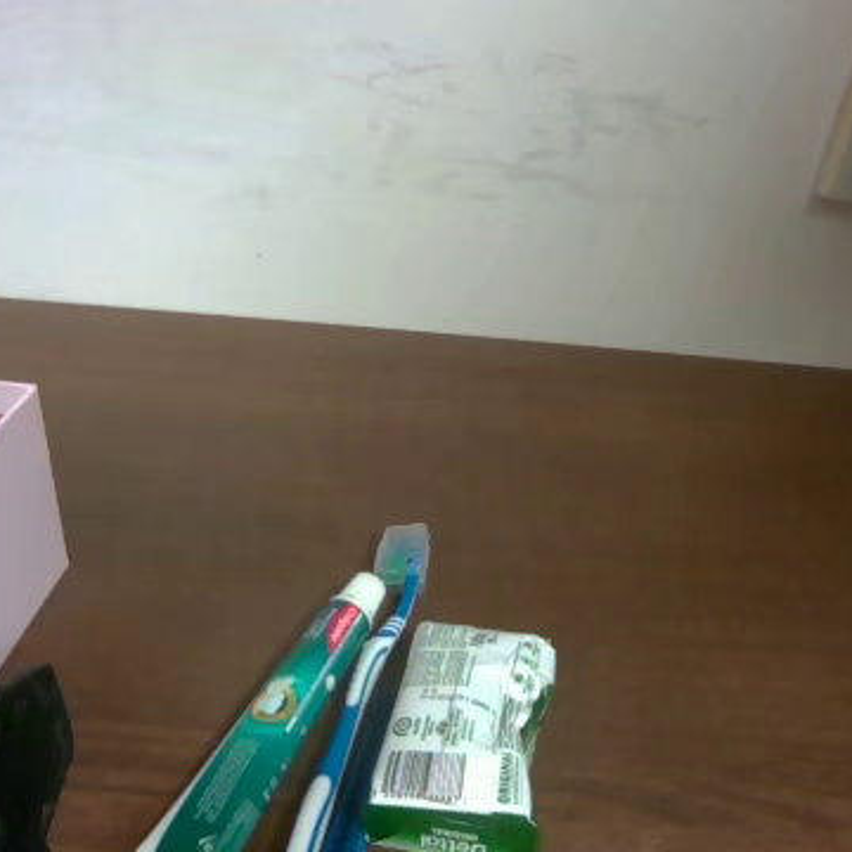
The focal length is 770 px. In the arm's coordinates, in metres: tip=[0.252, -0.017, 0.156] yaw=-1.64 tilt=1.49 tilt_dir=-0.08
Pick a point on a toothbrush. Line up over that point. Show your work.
Toothbrush: pixel (403, 552)
Where the gripper would land: below the image
Error right in the image ≈ 0.000 m
Error up in the image ≈ 0.221 m
Image right, in the arm's axes = (cos(yaw), sin(yaw)) = (cos(-1.64), sin(-1.64)) = (-0.069, -0.998)
Image up, in the arm's axes = (-sin(yaw), cos(yaw)) = (0.998, -0.069)
Move = error right · image right + error up · image up = 0.000 · (-0.069, -0.998) + 0.221 · (0.998, -0.069) = (0.221, -0.015) m
New position = tip + move = (0.252, -0.017) + (0.221, -0.015) = (0.473, -0.032) m
Distance to move = √(0.221² + (-0.015)²) = 0.222 m
Lined up already (within 0.02 m)? 0.222 ≥ 0.02, so no
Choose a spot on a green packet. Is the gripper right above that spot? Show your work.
Green packet: pixel (450, 789)
Where the gripper would land: below the image
Error right in the image ≈ 0.019 m
Error up in the image ≈ 0.085 m
Image right, in the arm's axes = (cos(yaw), sin(yaw)) = (cos(-1.64), sin(-1.64)) = (-0.069, -0.998)
Image up, in the arm's axes = (-sin(yaw), cos(yaw)) = (0.998, -0.069)
Move = error right · image right + error up · image up = 0.019 · (-0.069, -0.998) + 0.085 · (0.998, -0.069) = (0.084, -0.025) m
New position = tip + move = (0.252, -0.017) + (0.084, -0.025) = (0.336, -0.042) m
Distance to move = √(0.084² + (-0.025)²) = 0.088 m
Lined up (within 0.02 m)? 0.088 ≥ 0.02, so no
